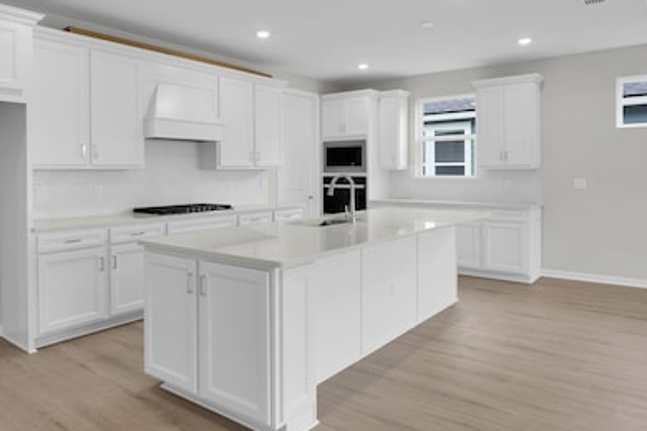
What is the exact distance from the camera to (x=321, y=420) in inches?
101

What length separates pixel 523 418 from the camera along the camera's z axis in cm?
262

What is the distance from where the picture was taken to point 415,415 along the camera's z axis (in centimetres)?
265

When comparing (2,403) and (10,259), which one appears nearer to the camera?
(2,403)

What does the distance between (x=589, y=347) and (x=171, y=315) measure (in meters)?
2.93

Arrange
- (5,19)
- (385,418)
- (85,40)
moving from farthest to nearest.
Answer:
(85,40) > (5,19) > (385,418)

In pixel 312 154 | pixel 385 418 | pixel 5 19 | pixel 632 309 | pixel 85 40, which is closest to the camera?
pixel 385 418

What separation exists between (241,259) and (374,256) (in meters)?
1.24

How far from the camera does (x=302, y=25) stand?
4310 millimetres

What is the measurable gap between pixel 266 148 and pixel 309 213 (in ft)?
4.94

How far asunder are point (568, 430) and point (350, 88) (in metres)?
5.76

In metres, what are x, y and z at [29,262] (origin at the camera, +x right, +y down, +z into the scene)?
(-2.08, 0.32, 3.37)

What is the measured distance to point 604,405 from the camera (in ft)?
9.10

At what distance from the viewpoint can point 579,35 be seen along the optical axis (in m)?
4.81

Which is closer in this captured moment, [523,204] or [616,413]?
[616,413]

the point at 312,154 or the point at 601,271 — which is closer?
the point at 601,271

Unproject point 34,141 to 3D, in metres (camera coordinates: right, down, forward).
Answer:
(-2.14, -0.55, 3.44)

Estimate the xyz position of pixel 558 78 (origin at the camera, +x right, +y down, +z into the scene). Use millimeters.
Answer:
(2781, -1645, 5723)

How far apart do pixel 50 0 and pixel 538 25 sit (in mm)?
4226

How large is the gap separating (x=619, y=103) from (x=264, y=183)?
13.7 feet

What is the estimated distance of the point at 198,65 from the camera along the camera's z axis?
15.2 ft

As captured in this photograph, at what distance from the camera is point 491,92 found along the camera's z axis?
19.3ft

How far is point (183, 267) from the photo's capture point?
100 inches
